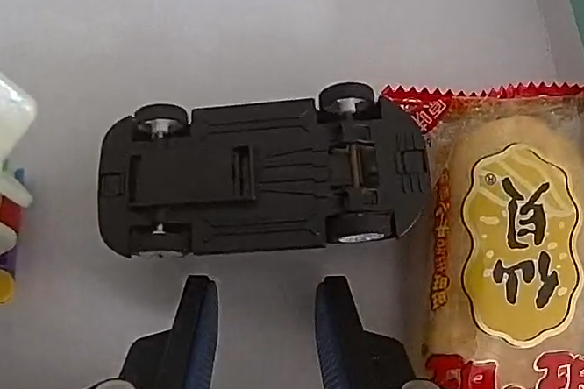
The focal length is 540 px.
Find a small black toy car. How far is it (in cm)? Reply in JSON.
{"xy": [296, 171], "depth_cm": 11.7}
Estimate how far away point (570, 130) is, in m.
0.116
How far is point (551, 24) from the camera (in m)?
0.143
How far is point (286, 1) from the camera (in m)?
0.160
